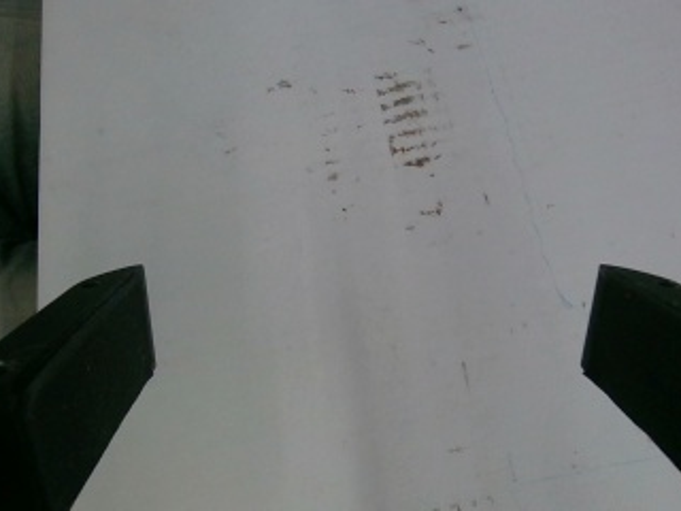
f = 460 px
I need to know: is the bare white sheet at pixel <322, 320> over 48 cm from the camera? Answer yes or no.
no
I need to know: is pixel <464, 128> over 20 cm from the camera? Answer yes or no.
yes
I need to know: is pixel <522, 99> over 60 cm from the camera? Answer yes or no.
no
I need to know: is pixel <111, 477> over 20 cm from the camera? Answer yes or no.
yes
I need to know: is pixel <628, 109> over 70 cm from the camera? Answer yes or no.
no
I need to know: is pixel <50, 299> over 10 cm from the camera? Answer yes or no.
yes
